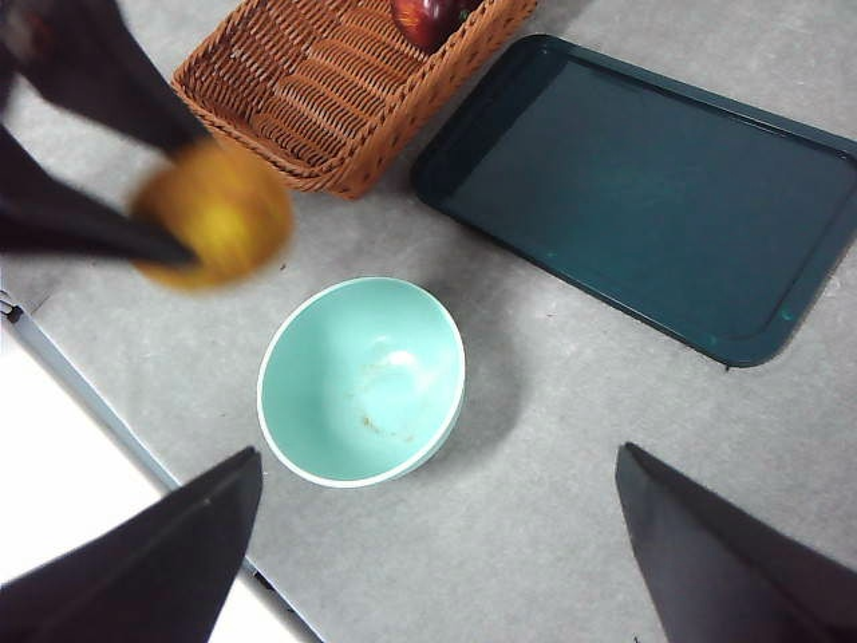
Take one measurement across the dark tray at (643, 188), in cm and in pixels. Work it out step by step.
Actual size ≈ 27.1 cm
Opposite edges: (476, 87), (829, 275)
Size in pixels = sqrt((829 - 476)^2 + (275 - 87)^2) = 400 px
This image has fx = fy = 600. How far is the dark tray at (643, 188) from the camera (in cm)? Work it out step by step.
Depth = focal length * actual size / size in pixels = 600 * 27.1 / 400 = 40.6 cm
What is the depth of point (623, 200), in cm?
39.2
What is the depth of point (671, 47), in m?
0.44
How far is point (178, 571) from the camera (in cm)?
9.1
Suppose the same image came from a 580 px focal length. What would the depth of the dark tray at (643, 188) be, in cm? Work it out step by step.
Depth = focal length * actual size / size in pixels = 580 * 27.1 / 400 = 39.3 cm
